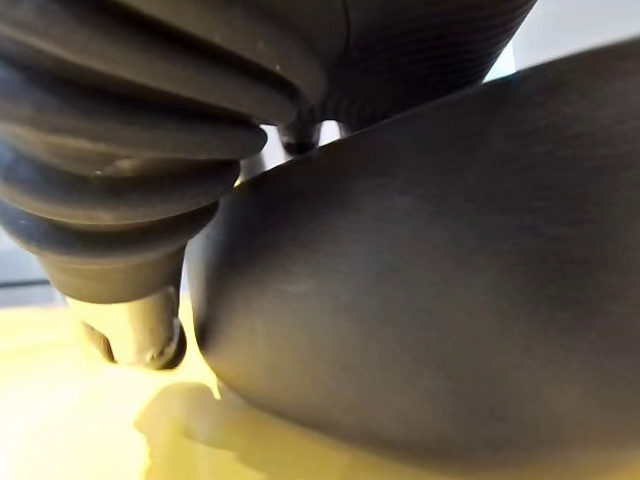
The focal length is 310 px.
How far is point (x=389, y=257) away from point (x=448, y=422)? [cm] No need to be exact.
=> 5
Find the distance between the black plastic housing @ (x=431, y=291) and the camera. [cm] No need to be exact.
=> 7
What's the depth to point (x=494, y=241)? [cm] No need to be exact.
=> 7
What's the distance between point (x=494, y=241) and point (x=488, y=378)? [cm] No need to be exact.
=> 3
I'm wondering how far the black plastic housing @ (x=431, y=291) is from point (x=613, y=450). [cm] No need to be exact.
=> 5
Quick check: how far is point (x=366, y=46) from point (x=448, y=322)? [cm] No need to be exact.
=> 6
